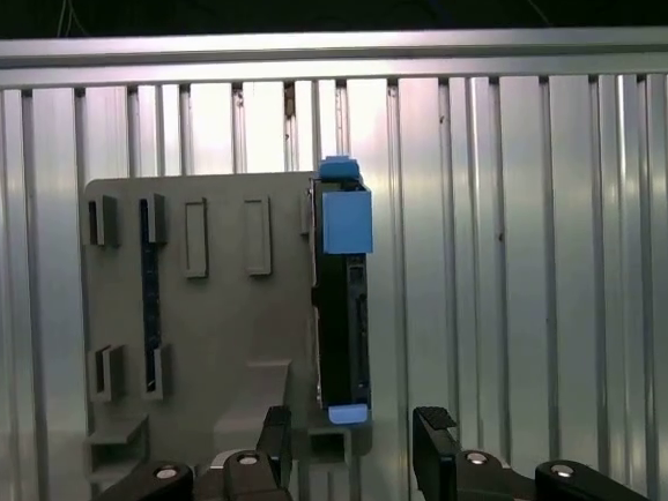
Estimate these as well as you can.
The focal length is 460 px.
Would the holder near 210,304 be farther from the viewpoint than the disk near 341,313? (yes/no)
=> Yes.
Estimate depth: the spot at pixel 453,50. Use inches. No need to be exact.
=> ~14 inches.
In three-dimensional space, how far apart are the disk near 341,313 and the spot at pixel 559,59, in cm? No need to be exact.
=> ~30 centimeters.
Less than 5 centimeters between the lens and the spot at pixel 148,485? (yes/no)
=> No.
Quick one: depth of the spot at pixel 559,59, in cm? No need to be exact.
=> ~36 centimeters.
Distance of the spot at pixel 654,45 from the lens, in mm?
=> ~366 millimeters.
